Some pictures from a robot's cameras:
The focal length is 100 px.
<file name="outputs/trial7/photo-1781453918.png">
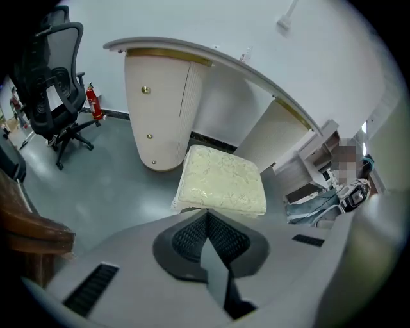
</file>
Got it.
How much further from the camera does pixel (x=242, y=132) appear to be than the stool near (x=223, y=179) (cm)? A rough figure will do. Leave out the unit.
57
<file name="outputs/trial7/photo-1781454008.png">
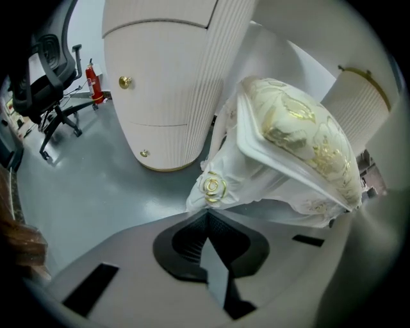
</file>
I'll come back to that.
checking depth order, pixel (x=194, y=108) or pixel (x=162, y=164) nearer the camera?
pixel (x=194, y=108)
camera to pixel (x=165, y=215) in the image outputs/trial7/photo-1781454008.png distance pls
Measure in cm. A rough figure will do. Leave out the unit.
31
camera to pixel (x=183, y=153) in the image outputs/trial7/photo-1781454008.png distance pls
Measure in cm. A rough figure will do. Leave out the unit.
34
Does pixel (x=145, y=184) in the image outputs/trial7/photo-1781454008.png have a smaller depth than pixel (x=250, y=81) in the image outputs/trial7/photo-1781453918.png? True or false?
True.
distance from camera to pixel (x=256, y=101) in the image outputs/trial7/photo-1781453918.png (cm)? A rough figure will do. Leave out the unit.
65
